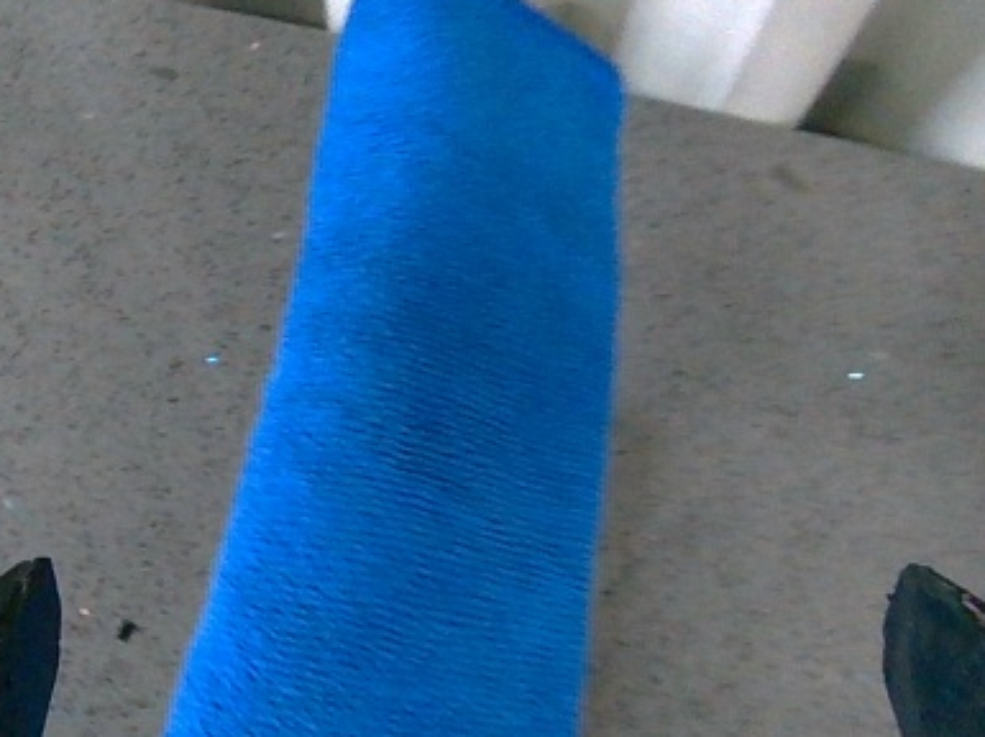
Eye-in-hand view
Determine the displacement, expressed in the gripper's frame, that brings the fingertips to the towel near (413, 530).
right by 0.1 cm; down by 8.5 cm; forward by 12.0 cm

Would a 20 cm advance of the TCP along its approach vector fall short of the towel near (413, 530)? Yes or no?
no

